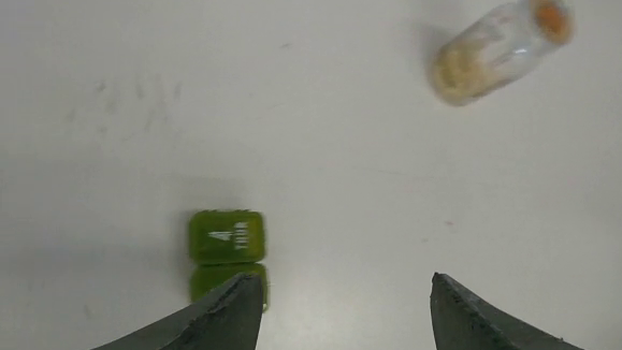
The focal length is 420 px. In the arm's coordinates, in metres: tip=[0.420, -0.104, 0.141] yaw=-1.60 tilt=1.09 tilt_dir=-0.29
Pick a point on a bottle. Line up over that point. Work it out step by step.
Bottle: at (507, 42)
Spot straight below the gripper: (255, 287)
Offset right in the picture ≈ 0.139 m
Offset up in the picture ≈ 0.161 m
Picture right, in the arm's axes = (cos(yaw), sin(yaw)) = (cos(-1.60), sin(-1.60)) = (-0.029, -1.000)
Picture up, in the arm's axes = (-sin(yaw), cos(yaw)) = (1.000, -0.029)
Move = offset right × picture right + offset up × picture up = 0.139 × (-0.029, -1.000) + 0.161 × (1.000, -0.029) = (0.157, -0.144) m
Goal = tip + move = (0.420, -0.104) + (0.157, -0.144) = (0.577, -0.248) m
Distance to move = √(0.157² + (-0.144)²) = 0.213 m
Lined up before moving (within 0.02 m)? 0.213 ≥ 0.02, so no
